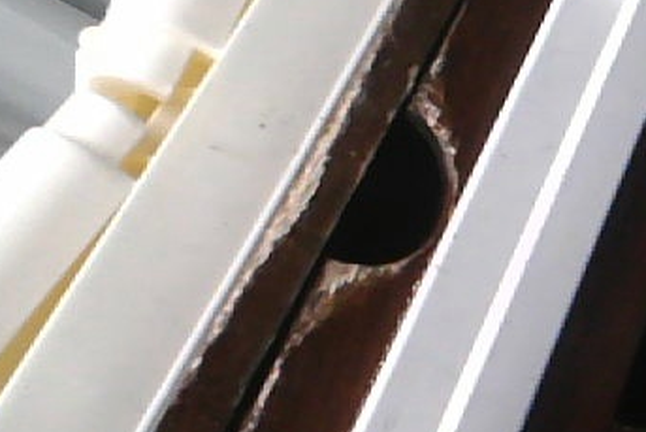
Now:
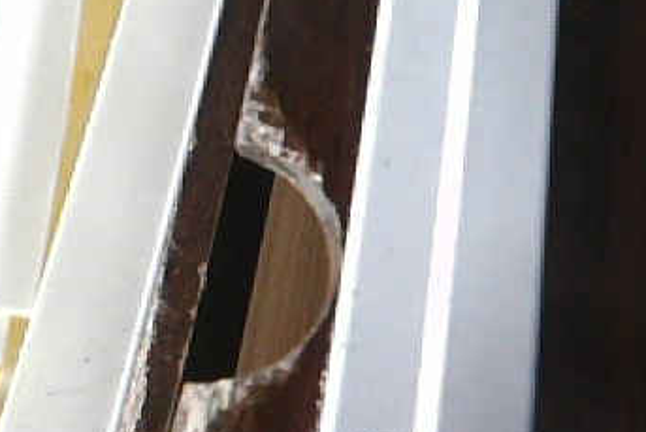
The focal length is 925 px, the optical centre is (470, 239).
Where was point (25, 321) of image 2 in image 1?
[208, 61]
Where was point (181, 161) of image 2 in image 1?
out of view
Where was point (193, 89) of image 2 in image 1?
out of view
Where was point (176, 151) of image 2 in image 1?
out of view
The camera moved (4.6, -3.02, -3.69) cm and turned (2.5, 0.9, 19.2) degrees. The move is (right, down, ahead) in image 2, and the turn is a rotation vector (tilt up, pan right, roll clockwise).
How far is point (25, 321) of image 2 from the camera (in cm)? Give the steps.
Match in image 1: (208, 61)
Lens distortion: small
Without the rotation = (208, 61) rotated by (-2.5, -0.9, -19.2) degrees = (157, 199)
Disparity in x = 157 - 25 = 132 px
Pixels from centre = 157 - 470 = -313 px
Depth = (focal length * move right - pixels from centre * move ahead) / disparity = (925 * 4.6 - (-313) * (-3.69)) / 132 = (4255 - 1154.97) / 132 = 3100.03 / 132 = 23.5 cm
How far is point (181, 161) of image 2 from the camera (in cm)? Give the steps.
Match in image 1: out of view, so can't triangulate
Estimated depth ≈ 26.7 cm
